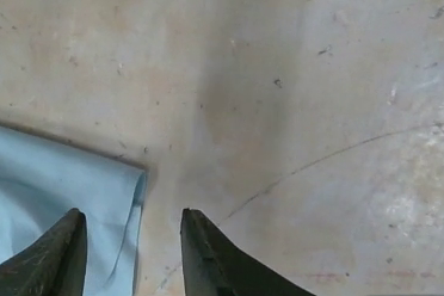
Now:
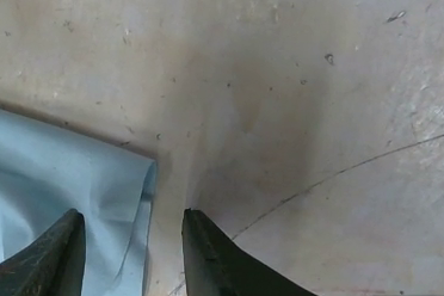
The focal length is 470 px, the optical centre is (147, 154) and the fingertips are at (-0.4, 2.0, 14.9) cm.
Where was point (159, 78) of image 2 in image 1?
[146, 102]
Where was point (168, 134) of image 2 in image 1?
[154, 147]
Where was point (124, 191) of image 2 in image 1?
[119, 198]
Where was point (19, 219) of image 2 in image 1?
[28, 226]
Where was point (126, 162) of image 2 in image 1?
[121, 172]
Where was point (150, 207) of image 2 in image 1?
[140, 211]
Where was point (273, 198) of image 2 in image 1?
[240, 198]
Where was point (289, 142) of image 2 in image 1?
[250, 151]
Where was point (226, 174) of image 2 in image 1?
[201, 180]
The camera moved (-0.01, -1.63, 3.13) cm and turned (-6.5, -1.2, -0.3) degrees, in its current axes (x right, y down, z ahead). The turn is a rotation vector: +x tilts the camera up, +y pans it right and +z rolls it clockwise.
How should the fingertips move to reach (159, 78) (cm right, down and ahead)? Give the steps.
Match in image 1: (146, 102)
Lens distortion: small
Without the rotation = (146, 102) rotated by (6.5, 1.2, 0.3) degrees = (156, 47)
Shift in y = 47 - 78 = -31 px
Pixels from centre = 47 - 154 = -107 px
Depth = (focal length * move down - pixels from centre * move ahead) / shift = (470 * (-1.63) - (-107) * 3.13) / (-31) = (-766.1 - (-334.91)) / (-31) = -431.19 / (-31) = 13.9 cm
Right of the camera = (x - centre x) * depth / focal length = (159 - 147) * 13.9 / 470 = 0.4 cm
Down from the camera = (y - centre y) * depth / focal length = (78 - 154) * 13.9 / 470 = -2.2 cm
From the fingertips = (right, down, depth) - fingertips = (0.4, -2.2, 13.9) - (-0.4, 2.0, 14.9) = (0.8, -4.2, -1.0) cm
Between the fingers? no
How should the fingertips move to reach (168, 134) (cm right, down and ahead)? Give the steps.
Match in image 1: (154, 147)
Lens distortion: small
Without the rotation = (154, 147) rotated by (6.5, 1.2, 0.3) degrees = (164, 93)
Shift in y = 93 - 134 = -41 px
Pixels from centre = 93 - 154 = -61 px
Depth = (focal length * move down - pixels from centre * move ahead) / shift = (470 * (-1.63) - (-61) * 3.13) / (-41) = (-766.1 - (-190.93)) / (-41) = -575.17 / (-41) = 14.0 cm
Right of the camera = (x - centre x) * depth / focal length = (168 - 147) * 14.0 / 470 = 0.6 cm
Down from the camera = (y - centre y) * depth / focal length = (134 - 154) * 14.0 / 470 = -0.6 cm
From the fingertips = (right, down, depth) - fingertips = (0.6, -0.6, 14.0) - (-0.4, 2.0, 14.9) = (1.0, -2.6, -0.9) cm
Between the fingers? no
